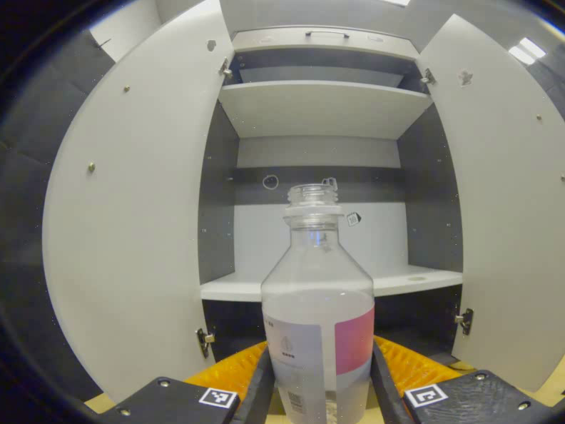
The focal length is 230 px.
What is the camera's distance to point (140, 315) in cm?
18.5

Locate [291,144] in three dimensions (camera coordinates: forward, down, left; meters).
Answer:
(0.677, -0.236, -0.023)

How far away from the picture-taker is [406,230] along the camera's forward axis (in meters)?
0.609

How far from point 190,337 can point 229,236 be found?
0.351 meters

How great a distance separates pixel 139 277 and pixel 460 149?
0.549 metres

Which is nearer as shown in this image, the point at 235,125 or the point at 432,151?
the point at 432,151

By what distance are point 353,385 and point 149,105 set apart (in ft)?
1.091

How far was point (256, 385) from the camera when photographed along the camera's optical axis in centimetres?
7.9

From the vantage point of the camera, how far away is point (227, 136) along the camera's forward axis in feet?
1.847

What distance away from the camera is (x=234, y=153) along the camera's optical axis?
2.094ft

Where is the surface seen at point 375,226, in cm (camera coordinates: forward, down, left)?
(62.1, 4.7, -26.9)

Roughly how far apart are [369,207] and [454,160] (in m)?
0.310

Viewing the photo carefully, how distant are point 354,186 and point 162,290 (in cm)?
57.5

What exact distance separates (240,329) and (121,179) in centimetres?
52.3

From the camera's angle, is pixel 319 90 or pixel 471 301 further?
pixel 319 90

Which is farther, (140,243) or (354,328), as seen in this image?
(140,243)

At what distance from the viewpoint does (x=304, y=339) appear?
3.48 inches

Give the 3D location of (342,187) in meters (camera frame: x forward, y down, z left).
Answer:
(0.645, -0.083, -0.174)

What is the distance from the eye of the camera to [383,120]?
543 mm

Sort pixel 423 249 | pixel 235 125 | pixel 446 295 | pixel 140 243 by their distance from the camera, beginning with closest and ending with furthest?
pixel 140 243, pixel 446 295, pixel 423 249, pixel 235 125

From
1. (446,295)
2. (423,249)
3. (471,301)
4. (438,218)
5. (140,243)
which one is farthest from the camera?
(423,249)

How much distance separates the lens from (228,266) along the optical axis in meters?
0.566

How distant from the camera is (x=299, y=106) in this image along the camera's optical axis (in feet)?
1.677
